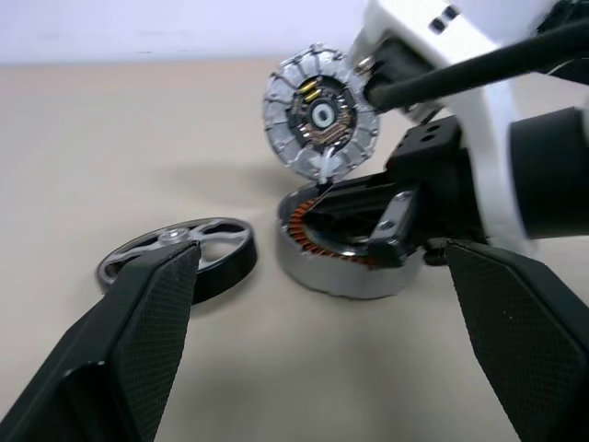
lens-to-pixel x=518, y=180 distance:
12.4 cm.
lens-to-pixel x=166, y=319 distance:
7.7 cm.
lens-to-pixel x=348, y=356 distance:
16.6 cm.
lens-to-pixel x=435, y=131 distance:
15.1 cm.
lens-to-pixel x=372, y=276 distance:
18.9 cm.
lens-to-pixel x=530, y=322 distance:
6.6 cm.
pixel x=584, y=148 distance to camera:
11.2 cm.
